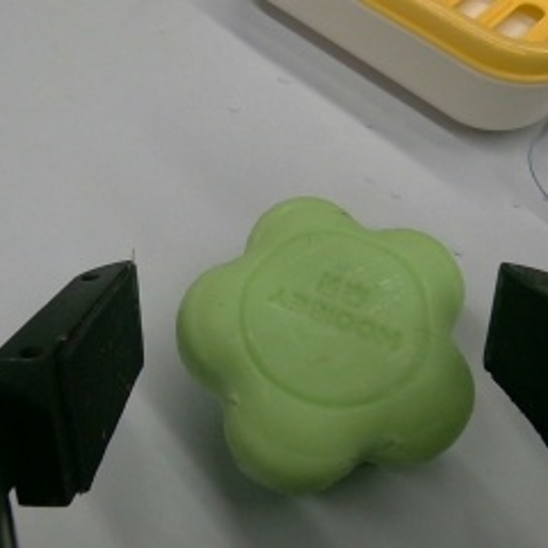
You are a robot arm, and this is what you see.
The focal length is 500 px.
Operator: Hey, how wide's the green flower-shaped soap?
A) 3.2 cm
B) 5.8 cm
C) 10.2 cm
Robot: B) 5.8 cm
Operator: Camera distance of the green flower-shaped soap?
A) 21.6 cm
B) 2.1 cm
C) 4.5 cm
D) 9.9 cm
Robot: D) 9.9 cm
